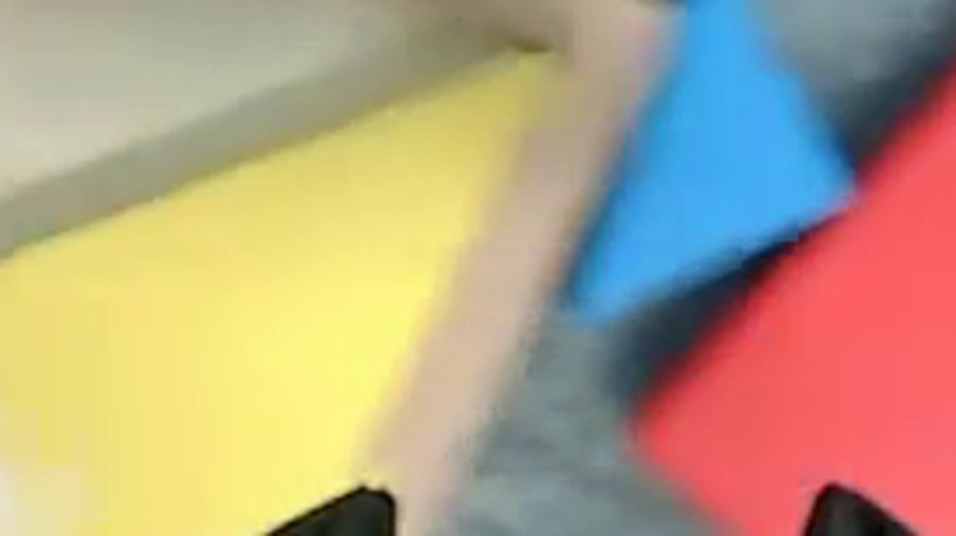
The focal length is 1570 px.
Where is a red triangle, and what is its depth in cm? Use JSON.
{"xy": [894, 366], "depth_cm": 17.2}
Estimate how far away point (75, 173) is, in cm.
17.7
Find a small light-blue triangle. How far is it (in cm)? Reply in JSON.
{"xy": [730, 169], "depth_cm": 17.2}
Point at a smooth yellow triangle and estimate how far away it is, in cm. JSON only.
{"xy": [187, 366], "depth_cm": 17.2}
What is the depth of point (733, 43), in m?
0.17
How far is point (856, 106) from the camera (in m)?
0.18
